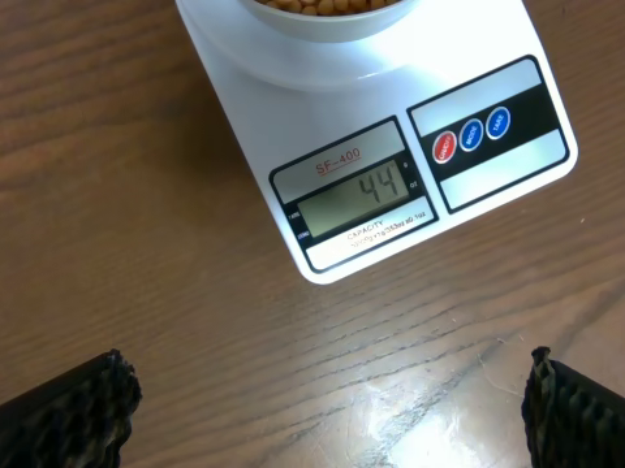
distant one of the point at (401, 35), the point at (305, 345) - The point at (305, 345).
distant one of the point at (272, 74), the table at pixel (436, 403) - The table at pixel (436, 403).
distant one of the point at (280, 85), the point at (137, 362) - The point at (137, 362).
